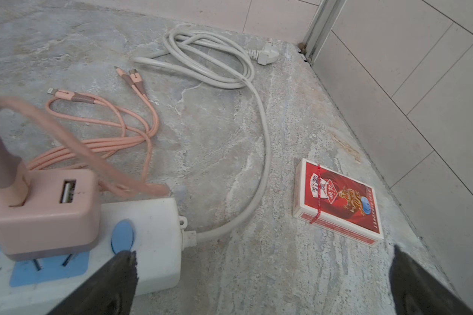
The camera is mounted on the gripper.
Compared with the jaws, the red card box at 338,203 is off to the right.
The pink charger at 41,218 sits 0.102 meters from the gripper's fingertips.
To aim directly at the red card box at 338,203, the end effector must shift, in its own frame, down.
